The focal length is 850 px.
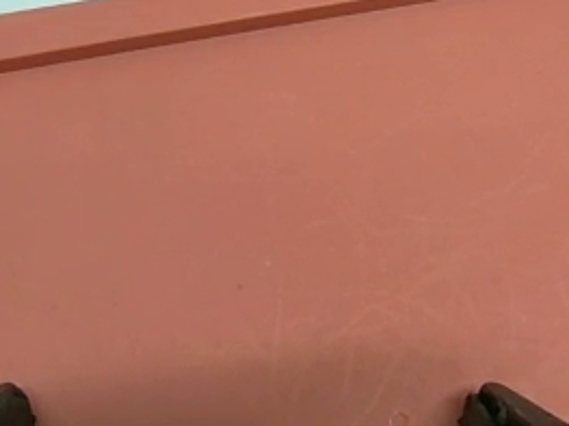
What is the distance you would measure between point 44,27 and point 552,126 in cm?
9.9

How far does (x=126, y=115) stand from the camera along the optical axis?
16.3cm

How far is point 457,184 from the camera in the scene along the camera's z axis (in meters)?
0.160

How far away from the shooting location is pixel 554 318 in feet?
0.502

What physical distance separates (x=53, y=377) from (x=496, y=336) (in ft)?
0.260

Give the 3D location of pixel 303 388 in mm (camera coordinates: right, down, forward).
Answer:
(3, 31, 148)

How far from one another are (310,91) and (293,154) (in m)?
0.013

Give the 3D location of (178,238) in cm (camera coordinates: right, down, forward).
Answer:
(-1.9, 0.5, 15.6)

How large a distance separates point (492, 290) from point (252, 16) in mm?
69

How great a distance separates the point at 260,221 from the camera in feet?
0.515

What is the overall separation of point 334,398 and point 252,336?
1.8cm

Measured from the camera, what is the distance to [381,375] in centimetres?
14.9

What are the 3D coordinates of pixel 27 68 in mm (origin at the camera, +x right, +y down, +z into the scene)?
(-50, -28, 165)

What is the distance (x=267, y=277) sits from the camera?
0.154 meters

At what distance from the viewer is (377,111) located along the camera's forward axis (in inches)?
6.46

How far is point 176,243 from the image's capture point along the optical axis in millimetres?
156

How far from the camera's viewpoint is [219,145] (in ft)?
0.529
